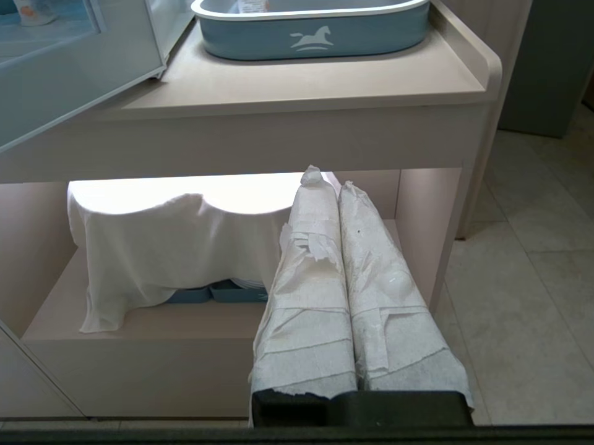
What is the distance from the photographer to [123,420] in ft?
3.444

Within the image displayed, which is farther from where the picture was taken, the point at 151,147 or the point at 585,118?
the point at 585,118

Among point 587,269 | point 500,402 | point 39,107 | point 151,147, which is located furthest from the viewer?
point 587,269

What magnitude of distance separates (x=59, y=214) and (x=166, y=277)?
363 mm

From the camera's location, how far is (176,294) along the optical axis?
85.0 cm

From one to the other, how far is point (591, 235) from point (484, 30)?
0.913m

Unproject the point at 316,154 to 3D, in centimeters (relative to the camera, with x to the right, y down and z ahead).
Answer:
(2.4, -8.6, 50.8)

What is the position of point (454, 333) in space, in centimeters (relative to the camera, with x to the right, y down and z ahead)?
(47.4, 33.5, 120.2)

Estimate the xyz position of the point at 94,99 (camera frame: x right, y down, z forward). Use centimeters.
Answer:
(-22.6, -13.7, 44.9)

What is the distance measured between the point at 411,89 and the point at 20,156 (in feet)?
1.628

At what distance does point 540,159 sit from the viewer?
1.777 metres

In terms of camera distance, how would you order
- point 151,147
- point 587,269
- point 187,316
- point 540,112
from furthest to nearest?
1. point 540,112
2. point 587,269
3. point 187,316
4. point 151,147

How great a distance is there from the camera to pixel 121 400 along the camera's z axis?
991mm

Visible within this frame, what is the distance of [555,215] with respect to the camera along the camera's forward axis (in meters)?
1.539

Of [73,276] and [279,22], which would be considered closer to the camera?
[279,22]

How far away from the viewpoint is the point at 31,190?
866 millimetres

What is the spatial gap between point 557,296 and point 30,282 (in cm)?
147.7

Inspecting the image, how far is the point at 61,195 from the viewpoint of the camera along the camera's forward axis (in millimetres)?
967

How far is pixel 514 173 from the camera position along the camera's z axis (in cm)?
171.7

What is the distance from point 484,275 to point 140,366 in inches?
43.06

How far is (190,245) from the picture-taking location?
0.760 meters

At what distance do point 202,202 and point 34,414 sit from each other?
0.814 m

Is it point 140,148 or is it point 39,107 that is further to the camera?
point 140,148
